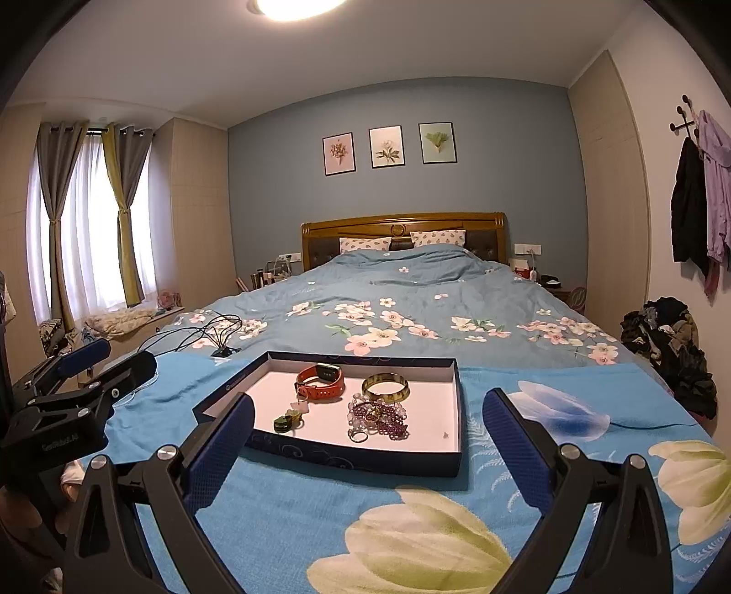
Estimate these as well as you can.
Give an estimate of the distance between pixel (324,384) and pixel (458,144). Answer in m. Answer: 2.41
camera to pixel (341,202) distance pls
Answer in m. Answer: 2.42
checking depth order, pixel (458,144) or pixel (282,385) nearer the camera? Answer: pixel (282,385)
Is pixel (324,384) nearer than 0.97 meters to the camera or not? Answer yes or no. Answer: yes
How far is pixel (363,225) from where the picture was taken? Answer in m. Answer: 2.34
Can you tell how far pixel (343,243) is from the camera? Answer in m. Answer: 2.32
